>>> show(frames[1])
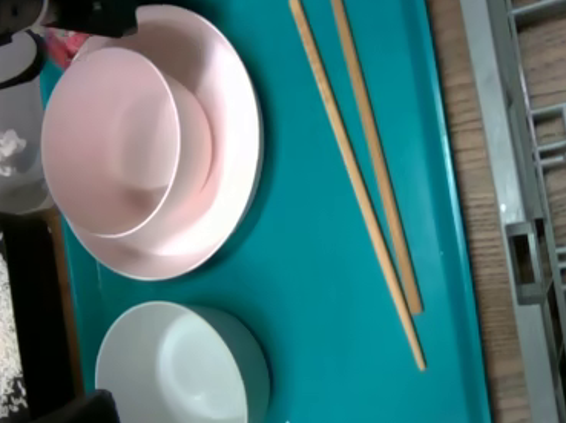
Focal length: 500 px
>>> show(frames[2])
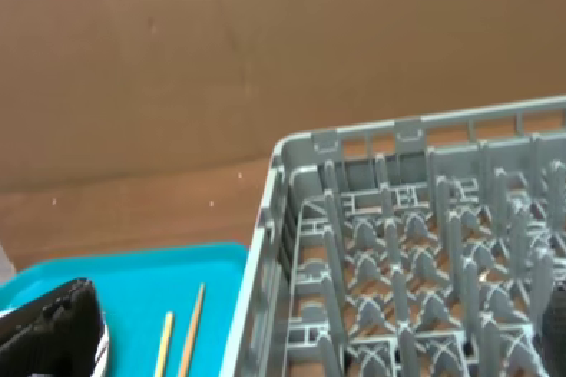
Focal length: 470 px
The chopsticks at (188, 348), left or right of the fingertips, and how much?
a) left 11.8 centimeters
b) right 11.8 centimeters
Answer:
a
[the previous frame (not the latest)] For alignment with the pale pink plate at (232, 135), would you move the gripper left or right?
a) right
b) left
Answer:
b
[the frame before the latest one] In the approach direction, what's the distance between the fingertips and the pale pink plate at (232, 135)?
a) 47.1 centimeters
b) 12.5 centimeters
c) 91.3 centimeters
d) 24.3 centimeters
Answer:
d
